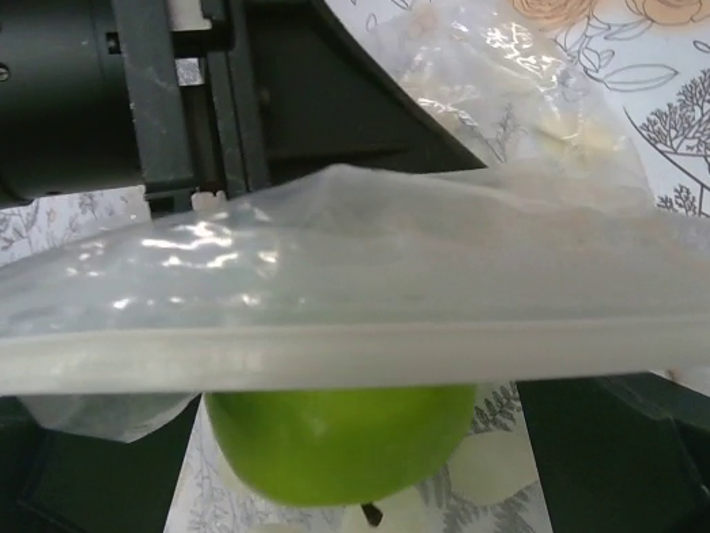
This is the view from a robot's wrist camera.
Which of the light green apple at (x=335, y=443) or the point at (x=474, y=60) is the shorter distance from the camera? -> That would be the light green apple at (x=335, y=443).
Tell which is farther away: the point at (x=514, y=2) or the point at (x=589, y=468). -> It's the point at (x=514, y=2).
closer one? the point at (x=448, y=477) / the point at (x=396, y=462) -> That's the point at (x=396, y=462).
